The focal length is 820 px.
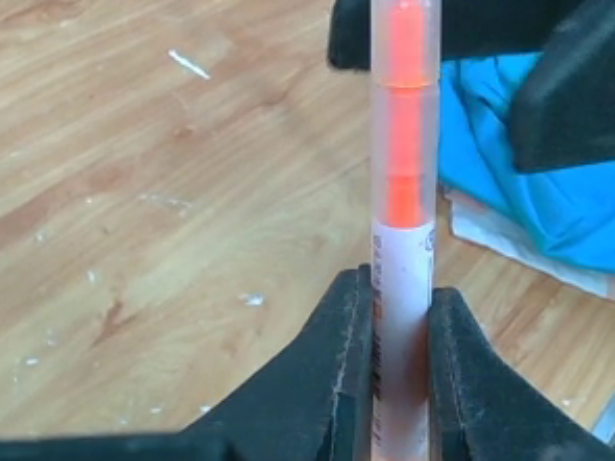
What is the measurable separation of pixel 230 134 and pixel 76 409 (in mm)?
165

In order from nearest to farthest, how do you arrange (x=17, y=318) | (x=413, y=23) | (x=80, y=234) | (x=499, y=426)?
(x=499, y=426), (x=413, y=23), (x=17, y=318), (x=80, y=234)

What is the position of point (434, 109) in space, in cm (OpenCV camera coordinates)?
(1.8, -1.7, 11.4)

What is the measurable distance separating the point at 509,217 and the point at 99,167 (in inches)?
8.54

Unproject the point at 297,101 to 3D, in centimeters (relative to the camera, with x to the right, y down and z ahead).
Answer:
(-0.5, -7.4, 47.0)

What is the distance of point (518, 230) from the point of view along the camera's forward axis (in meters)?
0.45

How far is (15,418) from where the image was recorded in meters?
0.34

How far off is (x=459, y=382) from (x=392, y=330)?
1.34 inches

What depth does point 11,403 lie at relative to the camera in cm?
34.4

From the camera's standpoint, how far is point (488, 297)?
1.447ft

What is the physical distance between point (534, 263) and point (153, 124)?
0.730ft

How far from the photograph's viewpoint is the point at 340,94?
18.99 inches

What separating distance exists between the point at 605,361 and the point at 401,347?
353 mm

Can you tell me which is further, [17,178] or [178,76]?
[178,76]

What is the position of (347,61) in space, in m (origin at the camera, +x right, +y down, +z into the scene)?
(0.007, -0.029, 0.139)

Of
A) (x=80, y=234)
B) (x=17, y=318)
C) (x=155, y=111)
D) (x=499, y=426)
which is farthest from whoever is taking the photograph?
(x=155, y=111)

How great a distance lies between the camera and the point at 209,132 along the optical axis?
0.44 m

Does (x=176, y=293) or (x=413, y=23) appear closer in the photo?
(x=413, y=23)

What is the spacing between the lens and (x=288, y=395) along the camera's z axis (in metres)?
0.09

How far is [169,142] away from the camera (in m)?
0.43

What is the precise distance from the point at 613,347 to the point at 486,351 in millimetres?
380

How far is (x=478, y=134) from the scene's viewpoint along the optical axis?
0.46 meters

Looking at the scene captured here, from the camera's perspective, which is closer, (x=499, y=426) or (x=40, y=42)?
(x=499, y=426)
